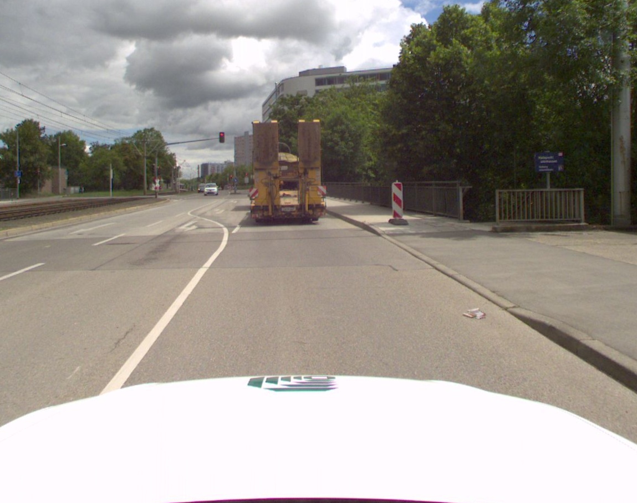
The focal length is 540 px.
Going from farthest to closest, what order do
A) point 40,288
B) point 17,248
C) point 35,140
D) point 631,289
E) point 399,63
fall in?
1. point 35,140
2. point 399,63
3. point 17,248
4. point 40,288
5. point 631,289

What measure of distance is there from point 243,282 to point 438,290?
2790 millimetres

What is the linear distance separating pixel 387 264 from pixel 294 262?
65.9 inches

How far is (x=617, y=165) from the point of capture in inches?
591

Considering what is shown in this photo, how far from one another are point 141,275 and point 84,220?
637 inches

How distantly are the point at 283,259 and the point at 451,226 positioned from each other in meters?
6.50

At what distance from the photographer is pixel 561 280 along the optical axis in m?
7.64

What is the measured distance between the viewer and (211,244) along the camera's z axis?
12878mm

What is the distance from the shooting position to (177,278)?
8399 millimetres

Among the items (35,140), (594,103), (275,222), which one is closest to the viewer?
(594,103)

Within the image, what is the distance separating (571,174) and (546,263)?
7945 mm

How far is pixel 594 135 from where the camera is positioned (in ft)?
49.8

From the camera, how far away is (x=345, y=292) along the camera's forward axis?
741 cm

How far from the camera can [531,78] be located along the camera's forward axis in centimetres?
1517

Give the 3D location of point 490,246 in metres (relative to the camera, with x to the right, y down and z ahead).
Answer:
(3.45, -0.15, 11.24)

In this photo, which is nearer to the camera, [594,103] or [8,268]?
[8,268]

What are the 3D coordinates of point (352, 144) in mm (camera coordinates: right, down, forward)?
(3297, -10686, 53508)

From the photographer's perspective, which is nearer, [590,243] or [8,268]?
[8,268]

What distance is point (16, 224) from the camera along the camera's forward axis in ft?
62.4

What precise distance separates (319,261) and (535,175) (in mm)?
10346

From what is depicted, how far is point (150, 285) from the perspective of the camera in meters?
7.92

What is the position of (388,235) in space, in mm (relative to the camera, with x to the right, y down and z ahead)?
(1731, -453, 13912)

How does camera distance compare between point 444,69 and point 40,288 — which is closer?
point 40,288
